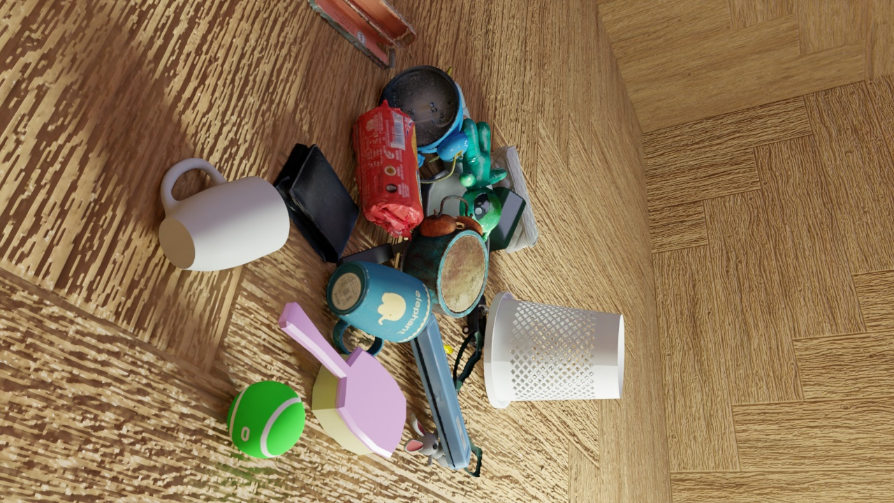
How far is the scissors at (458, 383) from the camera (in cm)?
95.0
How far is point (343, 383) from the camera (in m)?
0.65
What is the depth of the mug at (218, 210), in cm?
54.4
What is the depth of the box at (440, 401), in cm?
84.9
